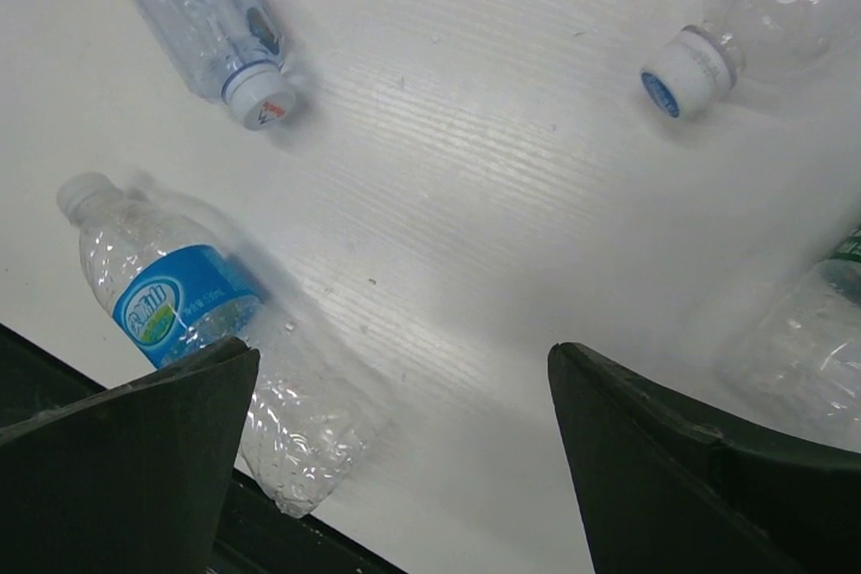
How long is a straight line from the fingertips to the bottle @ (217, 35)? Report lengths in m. 0.204 m
